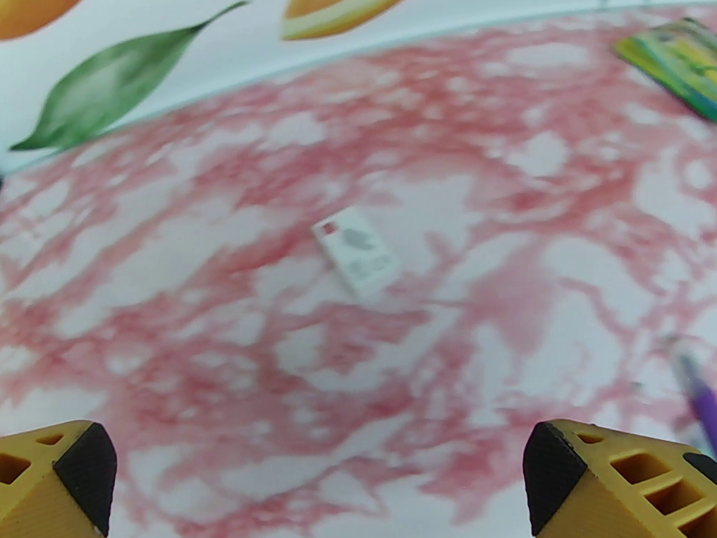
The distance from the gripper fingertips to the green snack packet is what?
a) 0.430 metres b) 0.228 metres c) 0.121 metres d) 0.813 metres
a)
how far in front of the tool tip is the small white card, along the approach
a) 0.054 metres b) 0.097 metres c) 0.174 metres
c)
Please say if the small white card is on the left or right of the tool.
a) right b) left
a)
